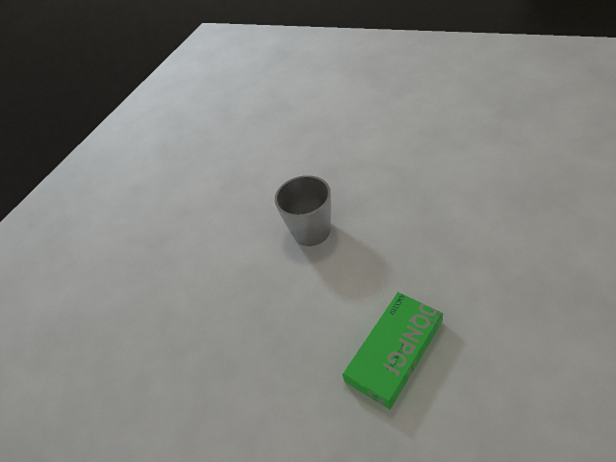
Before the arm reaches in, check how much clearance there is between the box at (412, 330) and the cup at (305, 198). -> 0.09 meters
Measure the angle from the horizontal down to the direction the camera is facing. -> 48°
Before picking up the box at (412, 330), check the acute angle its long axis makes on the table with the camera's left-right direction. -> 54°
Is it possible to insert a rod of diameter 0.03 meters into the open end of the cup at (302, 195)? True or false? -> true
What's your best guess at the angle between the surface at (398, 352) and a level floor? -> 0°
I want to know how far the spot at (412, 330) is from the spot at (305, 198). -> 0.16 meters
